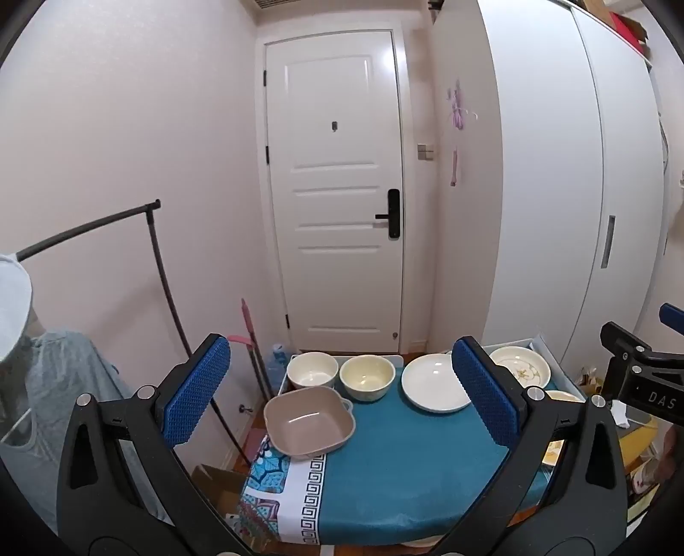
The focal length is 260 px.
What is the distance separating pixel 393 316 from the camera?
4.945ft

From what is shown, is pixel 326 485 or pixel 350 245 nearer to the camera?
pixel 326 485

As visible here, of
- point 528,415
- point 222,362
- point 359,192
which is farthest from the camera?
point 359,192

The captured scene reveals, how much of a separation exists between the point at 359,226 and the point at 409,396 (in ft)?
3.299

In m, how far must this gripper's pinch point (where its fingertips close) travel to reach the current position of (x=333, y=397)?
0.358

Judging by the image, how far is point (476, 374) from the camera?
80mm

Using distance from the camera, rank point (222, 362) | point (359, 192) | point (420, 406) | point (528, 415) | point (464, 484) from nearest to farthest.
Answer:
point (528, 415)
point (222, 362)
point (464, 484)
point (420, 406)
point (359, 192)

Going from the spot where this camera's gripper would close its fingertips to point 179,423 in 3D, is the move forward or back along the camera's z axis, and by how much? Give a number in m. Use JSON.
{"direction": "back", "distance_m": 0.069}

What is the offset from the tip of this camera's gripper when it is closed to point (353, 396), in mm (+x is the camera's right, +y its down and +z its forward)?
(23, 190, 339)

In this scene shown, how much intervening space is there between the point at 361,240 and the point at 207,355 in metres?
1.303

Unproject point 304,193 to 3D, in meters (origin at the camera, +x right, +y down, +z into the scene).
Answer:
(-0.196, -0.452, 1.308)

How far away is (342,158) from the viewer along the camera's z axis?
121.2cm

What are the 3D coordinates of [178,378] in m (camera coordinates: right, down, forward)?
(-0.055, 0.033, 0.071)

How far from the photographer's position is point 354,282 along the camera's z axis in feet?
4.794

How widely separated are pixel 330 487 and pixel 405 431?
0.166 m

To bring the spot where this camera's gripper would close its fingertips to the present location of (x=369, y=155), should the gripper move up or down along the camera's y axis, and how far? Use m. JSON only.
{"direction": "up", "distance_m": 0.648}

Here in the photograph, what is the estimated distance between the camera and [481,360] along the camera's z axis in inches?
3.18

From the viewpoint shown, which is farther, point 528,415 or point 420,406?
point 420,406

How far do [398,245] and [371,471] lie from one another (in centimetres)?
114.1

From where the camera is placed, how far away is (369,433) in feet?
1.322

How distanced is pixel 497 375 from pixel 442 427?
421mm

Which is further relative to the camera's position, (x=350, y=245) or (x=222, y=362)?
(x=350, y=245)

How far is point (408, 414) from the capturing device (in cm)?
43.6

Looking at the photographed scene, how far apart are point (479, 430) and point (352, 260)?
3.691 feet

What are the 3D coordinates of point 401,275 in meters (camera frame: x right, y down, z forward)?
(0.326, -0.022, 1.400)

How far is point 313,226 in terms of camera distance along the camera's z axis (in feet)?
4.500

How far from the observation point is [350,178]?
4.085 ft
